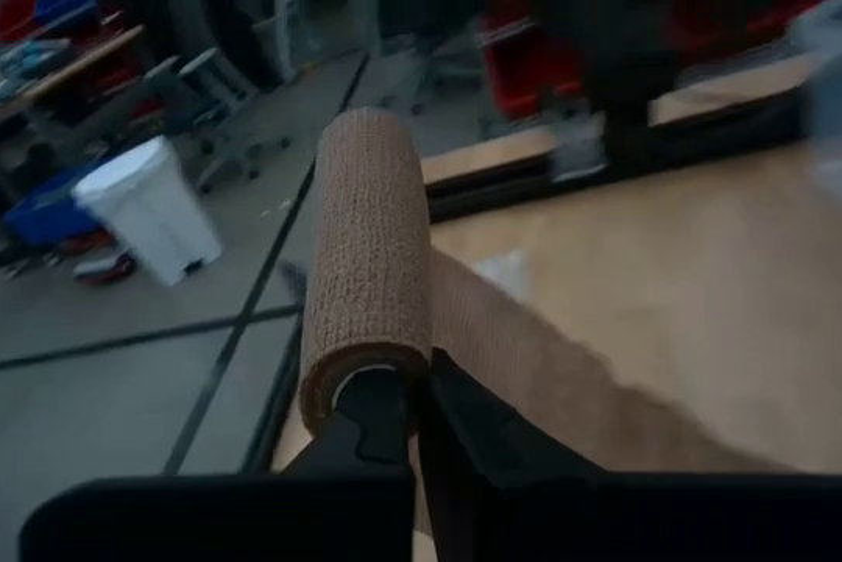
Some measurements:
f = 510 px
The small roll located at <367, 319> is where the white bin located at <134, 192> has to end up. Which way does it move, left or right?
right
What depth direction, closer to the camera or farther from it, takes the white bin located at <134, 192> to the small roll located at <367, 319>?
closer
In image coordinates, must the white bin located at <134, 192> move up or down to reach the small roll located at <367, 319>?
down
